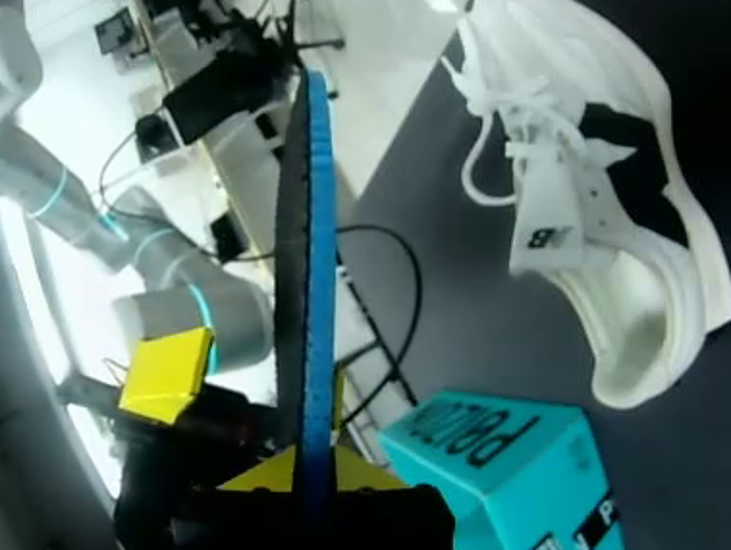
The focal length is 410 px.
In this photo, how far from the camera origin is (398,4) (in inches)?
53.29

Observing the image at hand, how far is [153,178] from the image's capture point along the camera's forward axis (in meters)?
3.015

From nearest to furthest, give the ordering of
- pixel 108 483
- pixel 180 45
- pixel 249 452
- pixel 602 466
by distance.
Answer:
pixel 249 452, pixel 602 466, pixel 108 483, pixel 180 45

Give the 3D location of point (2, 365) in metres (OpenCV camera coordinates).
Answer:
(-2.692, 0.658, 2.095)

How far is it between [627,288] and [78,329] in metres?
3.493

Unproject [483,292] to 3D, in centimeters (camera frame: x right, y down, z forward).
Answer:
(14.9, 2.1, 50.1)

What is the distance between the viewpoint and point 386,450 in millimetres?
723

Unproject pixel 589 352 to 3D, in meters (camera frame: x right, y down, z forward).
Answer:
(0.230, 0.075, 0.367)

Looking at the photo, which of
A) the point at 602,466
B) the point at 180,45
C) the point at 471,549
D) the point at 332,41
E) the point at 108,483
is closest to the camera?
the point at 602,466

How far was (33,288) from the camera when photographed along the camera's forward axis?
2.387 meters

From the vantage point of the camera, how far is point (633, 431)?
0.333m

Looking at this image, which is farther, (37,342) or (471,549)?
(37,342)

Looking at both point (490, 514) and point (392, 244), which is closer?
point (490, 514)

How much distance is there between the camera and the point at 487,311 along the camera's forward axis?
20.27 inches

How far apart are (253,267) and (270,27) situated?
1.726 meters

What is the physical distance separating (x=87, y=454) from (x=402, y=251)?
9.115 ft

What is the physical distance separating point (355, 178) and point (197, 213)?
4.511 ft

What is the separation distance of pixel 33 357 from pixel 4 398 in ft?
1.417

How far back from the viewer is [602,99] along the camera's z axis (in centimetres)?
19.4

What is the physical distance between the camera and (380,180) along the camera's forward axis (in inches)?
24.12

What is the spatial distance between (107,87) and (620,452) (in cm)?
437.3

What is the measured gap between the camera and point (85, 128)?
9.680 ft

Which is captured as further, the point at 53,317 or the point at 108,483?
the point at 53,317
